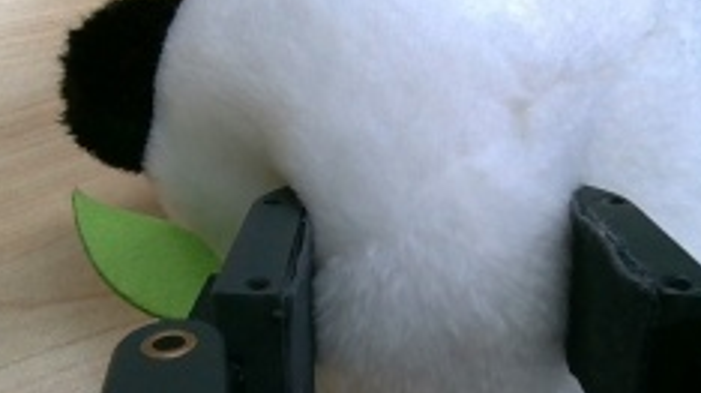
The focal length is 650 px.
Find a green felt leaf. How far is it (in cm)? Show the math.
Location: (142, 262)
Edge pixels: (112, 285), (154, 216)
Size in the image = sqrt((154 - 112)^2 + (285 - 216)^2) = 81 px
Real size ≈ 1.9 cm
Distance from the camera = focal length * real size / size in the image = 650 * 1.9 / 81 = 15.2 cm
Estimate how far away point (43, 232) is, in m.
0.159
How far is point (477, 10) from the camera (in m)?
0.086
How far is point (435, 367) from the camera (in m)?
0.090
